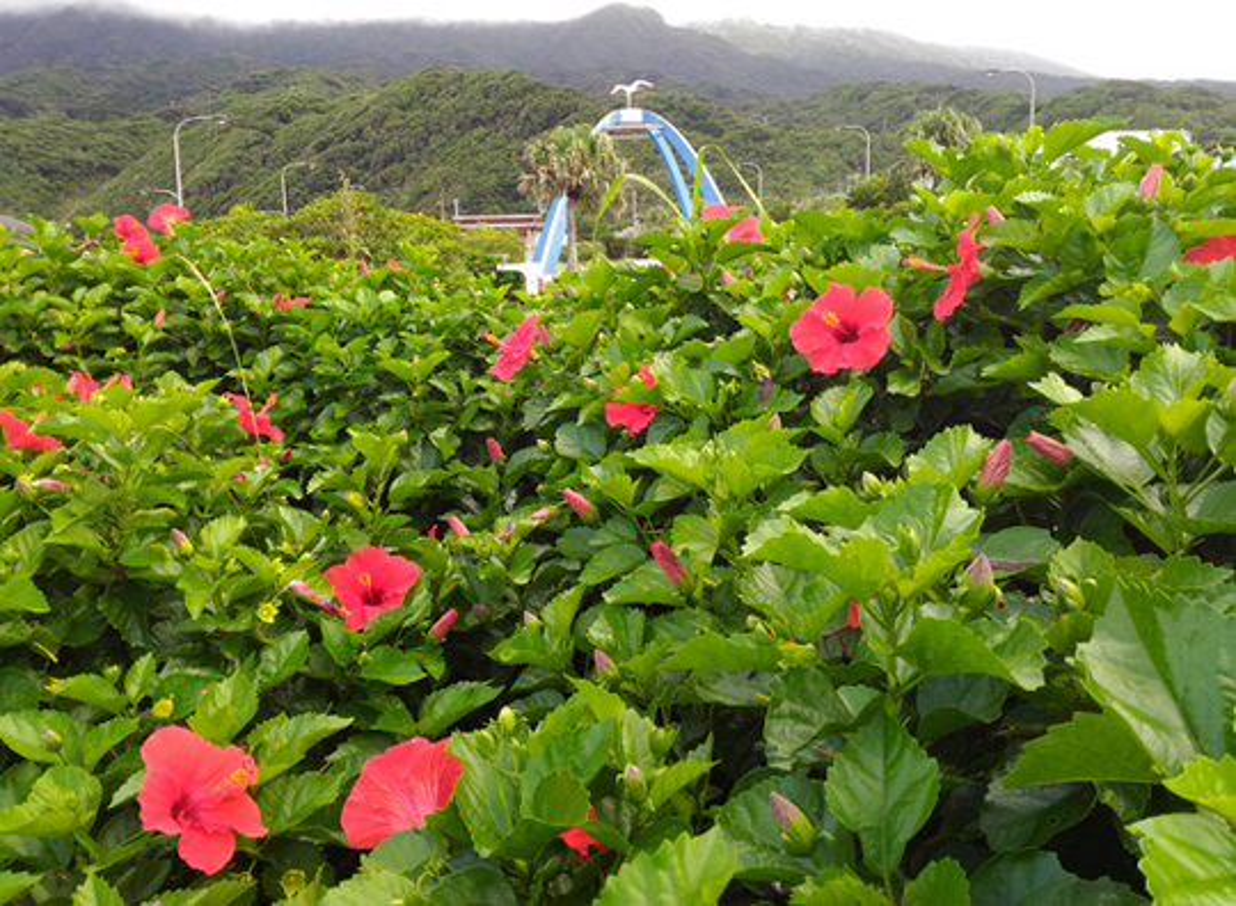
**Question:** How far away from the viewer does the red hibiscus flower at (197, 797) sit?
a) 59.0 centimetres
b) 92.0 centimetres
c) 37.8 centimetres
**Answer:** b

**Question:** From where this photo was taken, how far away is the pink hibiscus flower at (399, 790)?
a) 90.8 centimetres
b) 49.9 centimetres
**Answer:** a

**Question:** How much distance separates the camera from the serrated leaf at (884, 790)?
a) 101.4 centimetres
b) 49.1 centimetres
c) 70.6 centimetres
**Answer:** c

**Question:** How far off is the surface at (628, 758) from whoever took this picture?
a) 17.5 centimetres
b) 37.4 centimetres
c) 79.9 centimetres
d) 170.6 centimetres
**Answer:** c

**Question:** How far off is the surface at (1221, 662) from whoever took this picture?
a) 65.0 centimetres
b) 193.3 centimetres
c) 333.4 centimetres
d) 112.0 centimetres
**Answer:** a

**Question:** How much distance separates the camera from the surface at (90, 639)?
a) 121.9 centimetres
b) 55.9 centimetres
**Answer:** a

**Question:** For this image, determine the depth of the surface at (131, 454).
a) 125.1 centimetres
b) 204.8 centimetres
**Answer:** a

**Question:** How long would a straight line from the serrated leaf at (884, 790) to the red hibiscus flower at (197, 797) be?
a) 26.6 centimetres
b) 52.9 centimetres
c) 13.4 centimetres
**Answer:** b

